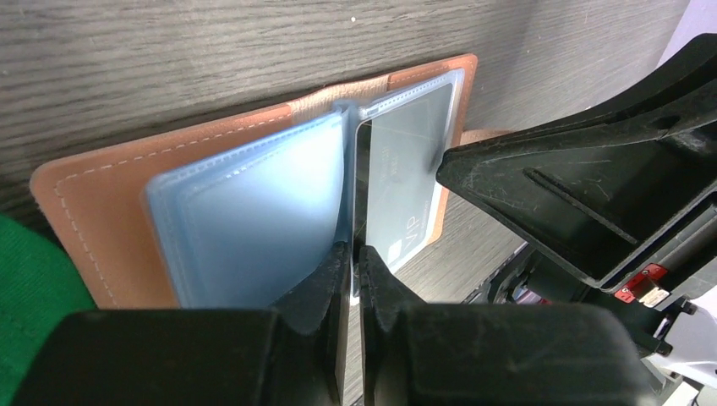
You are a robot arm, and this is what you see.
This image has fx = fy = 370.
The horizontal offset in the image from the tool tip to the grey credit card is 2 centimeters right.
Distance from the fingertips to the green cloth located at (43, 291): 10 centimeters.
Ignoring sideways offset, the grey credit card is ahead of the fingertips along the gripper's pointing direction by 3 centimeters.
